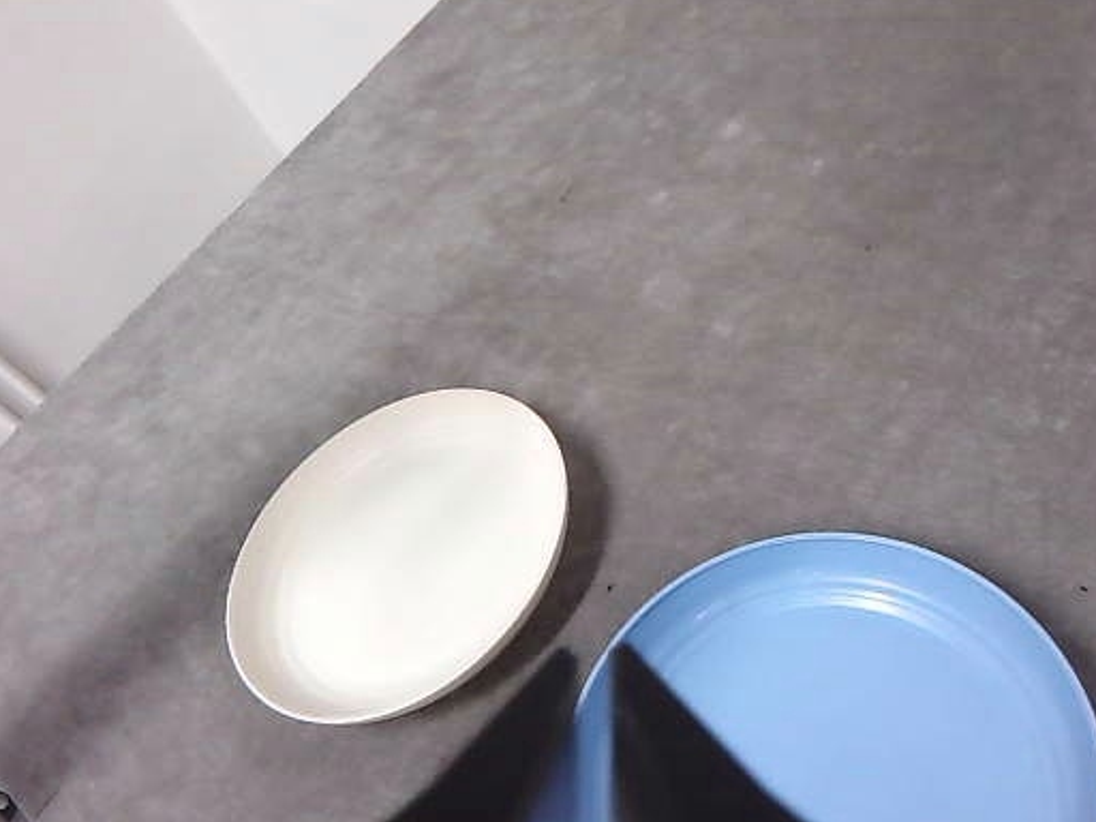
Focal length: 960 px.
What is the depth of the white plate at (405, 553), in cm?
47.4
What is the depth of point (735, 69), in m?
0.69
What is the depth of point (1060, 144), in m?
0.53
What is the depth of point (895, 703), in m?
0.38
